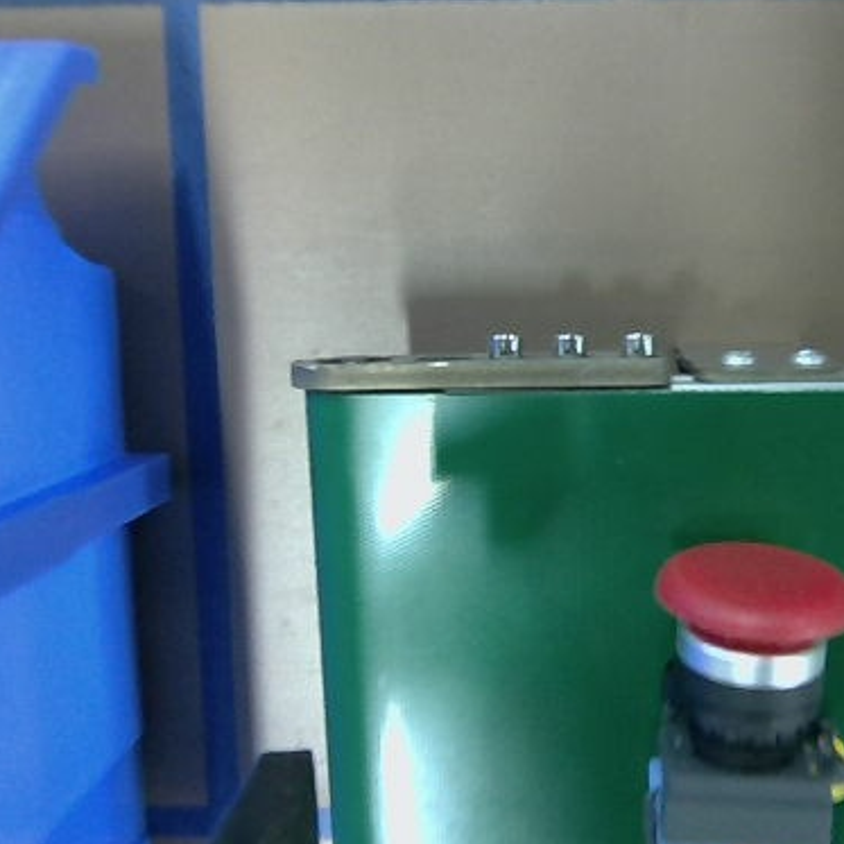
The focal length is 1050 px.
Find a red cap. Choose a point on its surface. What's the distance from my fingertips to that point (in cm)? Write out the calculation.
Where the fingertips would meet: at (646, 772), depth ~ 16.0 cm
Red cap: at (747, 596), depth ~ 21.6 cm
Ahead = object depth - fingertip depth = 21.6 - 16.0 = 5.6 cm
Right of the fingertips ~ 2.5 cm
Down from the fingertips ~ -1.6 cm
Distance = sqrt(ahead**2 + right**2 + down**2) = sqrt(5.6**2 + 2.5**2 + (-1.6)**2) = 6.3 cm
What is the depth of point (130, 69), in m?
0.282
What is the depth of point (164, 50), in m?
0.281
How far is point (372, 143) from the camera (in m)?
0.282
